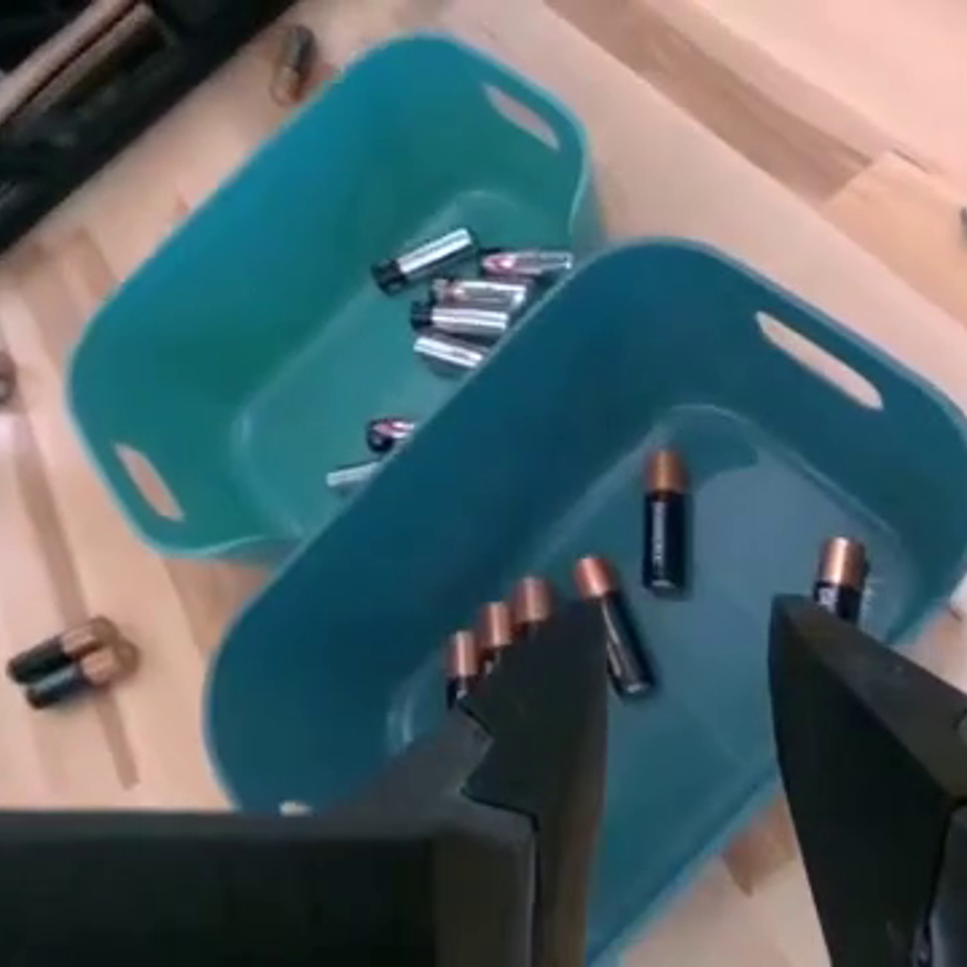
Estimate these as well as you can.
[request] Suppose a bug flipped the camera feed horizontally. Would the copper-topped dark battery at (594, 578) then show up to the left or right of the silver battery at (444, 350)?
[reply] Left
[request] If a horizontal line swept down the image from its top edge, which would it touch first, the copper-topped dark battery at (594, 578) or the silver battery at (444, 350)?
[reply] The silver battery
